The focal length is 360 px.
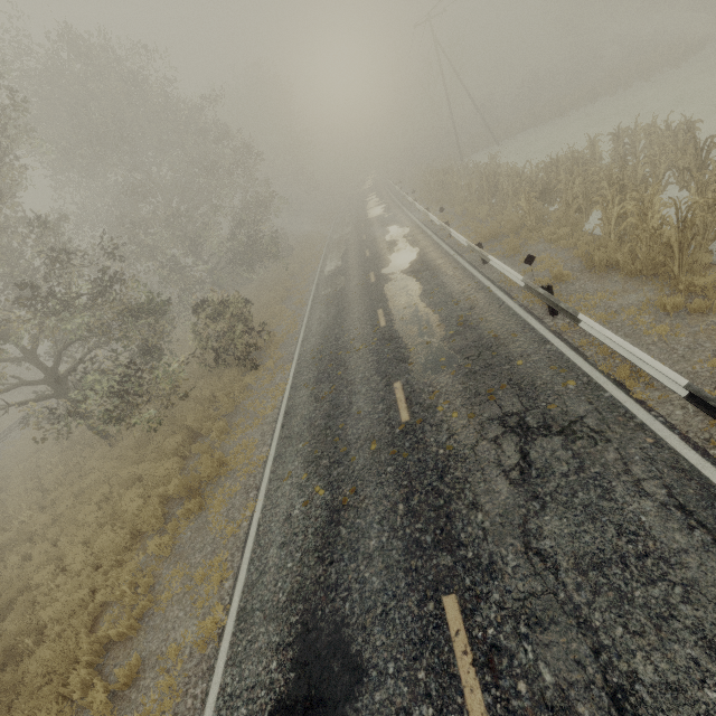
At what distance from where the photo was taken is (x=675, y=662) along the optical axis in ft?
11.0

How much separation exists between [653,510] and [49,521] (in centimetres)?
1548

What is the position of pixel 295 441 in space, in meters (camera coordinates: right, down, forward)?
(-1.58, 2.12, 9.09)

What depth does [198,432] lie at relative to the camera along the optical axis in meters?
12.8

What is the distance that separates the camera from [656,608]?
3705 millimetres

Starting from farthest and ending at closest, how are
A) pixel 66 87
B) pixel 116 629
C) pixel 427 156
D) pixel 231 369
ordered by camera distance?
pixel 427 156 > pixel 66 87 > pixel 231 369 > pixel 116 629

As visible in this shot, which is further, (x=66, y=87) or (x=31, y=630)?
(x=66, y=87)

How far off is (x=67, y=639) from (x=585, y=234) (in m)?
16.4

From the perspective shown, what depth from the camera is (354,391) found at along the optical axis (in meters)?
9.66

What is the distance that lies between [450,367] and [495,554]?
178 inches

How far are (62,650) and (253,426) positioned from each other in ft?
19.7

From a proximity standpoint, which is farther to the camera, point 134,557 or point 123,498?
point 123,498

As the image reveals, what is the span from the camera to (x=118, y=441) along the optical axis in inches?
598

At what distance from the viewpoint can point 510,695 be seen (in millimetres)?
3627

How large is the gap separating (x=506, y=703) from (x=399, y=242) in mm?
19711

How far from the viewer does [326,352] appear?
41.3 ft

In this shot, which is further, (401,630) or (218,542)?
(218,542)

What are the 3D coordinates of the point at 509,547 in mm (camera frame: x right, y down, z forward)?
(2016, 2522, 4762)

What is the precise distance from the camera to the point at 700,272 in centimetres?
737

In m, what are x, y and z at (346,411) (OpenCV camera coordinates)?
(-0.30, 1.35, 9.06)

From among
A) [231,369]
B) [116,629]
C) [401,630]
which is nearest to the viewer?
[401,630]

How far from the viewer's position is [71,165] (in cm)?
1992

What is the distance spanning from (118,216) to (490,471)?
25.0 metres
